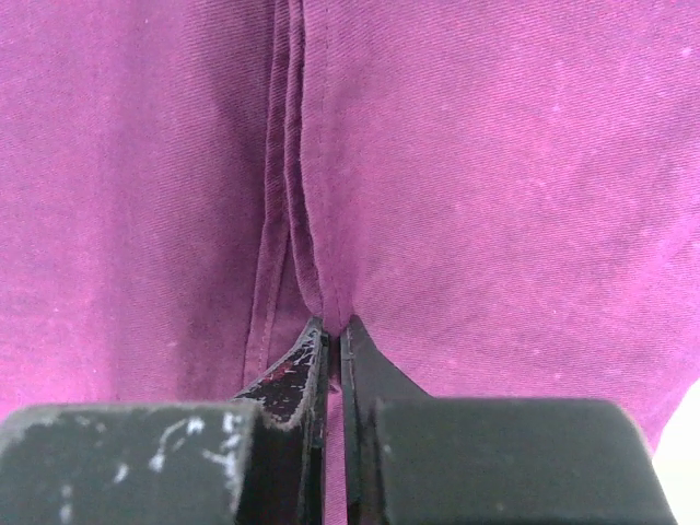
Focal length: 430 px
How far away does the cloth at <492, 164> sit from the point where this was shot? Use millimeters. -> ~125 millimeters
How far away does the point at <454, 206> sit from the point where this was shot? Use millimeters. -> ~130 millimeters
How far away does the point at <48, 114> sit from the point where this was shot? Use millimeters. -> ~135 millimeters
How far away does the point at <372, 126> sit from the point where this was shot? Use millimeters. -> ~119 millimeters
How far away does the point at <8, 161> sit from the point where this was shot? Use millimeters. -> ~142 millimeters
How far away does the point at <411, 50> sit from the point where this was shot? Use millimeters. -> ~110 millimeters
